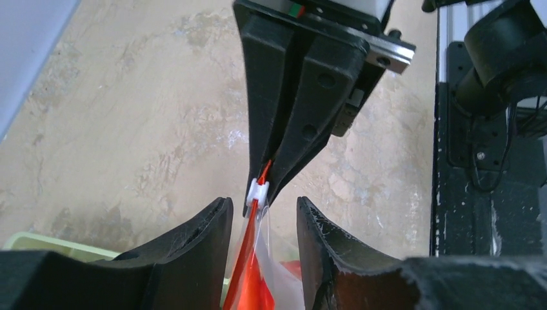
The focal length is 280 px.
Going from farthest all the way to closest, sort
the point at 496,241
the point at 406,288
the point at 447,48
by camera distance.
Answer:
1. the point at 447,48
2. the point at 496,241
3. the point at 406,288

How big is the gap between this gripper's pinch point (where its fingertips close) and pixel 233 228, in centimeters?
24.6

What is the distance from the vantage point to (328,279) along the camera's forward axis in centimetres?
6.3

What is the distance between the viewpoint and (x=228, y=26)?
1.647 feet

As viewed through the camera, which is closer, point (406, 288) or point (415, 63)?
point (406, 288)

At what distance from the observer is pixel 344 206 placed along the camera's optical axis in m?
0.368

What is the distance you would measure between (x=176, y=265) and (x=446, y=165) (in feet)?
1.271

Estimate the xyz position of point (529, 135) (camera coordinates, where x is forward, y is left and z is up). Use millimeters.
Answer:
(356, -327, 28)

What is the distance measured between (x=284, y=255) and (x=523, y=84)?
1.039ft

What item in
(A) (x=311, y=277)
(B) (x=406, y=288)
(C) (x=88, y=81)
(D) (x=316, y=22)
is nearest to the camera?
(B) (x=406, y=288)

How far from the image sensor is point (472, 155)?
1.174ft

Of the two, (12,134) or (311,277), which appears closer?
(311,277)

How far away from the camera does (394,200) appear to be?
0.362 metres

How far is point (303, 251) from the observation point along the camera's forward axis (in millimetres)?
112

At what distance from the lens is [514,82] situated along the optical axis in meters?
0.273

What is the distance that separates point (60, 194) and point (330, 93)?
1.593 ft

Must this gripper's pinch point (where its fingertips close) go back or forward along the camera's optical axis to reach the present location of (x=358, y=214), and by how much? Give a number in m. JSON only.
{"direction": "forward", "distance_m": 0.214}

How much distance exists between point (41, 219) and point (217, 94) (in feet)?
1.083

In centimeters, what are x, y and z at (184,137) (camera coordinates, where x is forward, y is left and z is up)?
(43.5, 14.5, 3.2)

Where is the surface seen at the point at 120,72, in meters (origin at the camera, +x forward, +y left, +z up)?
(0.499, 0.284, 0.154)

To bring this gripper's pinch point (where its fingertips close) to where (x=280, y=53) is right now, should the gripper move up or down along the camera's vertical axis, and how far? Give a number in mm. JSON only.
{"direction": "up", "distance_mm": 66}

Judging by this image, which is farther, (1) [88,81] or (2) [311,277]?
(1) [88,81]

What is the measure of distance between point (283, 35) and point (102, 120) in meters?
0.466

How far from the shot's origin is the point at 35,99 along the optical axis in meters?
0.505

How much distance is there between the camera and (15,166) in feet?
1.508

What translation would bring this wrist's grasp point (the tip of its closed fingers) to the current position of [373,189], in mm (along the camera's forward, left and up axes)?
(222, -136, -18)

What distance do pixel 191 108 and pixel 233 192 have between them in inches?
6.34
